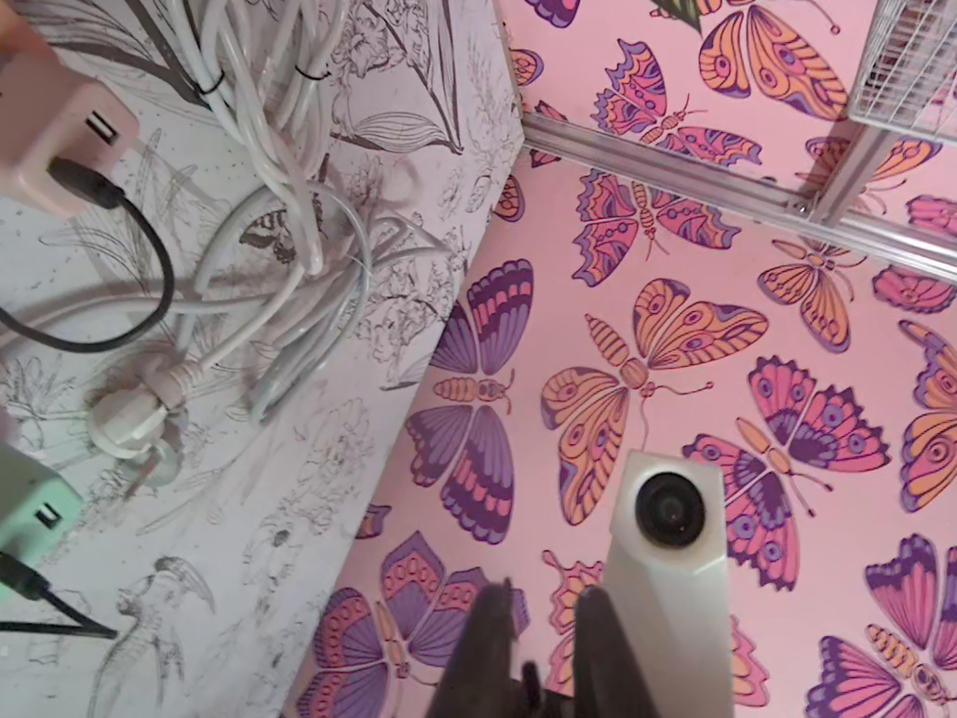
gripper pushed 20cm where it points... still short of the pink adapter at (x=23, y=137)?
=> no
Move the end effector until it points at the pink adapter at (x=23, y=137) — how far in each direction, sideways and vertical? [centimeters]
=> Go 15.9cm left and 3.5cm up.
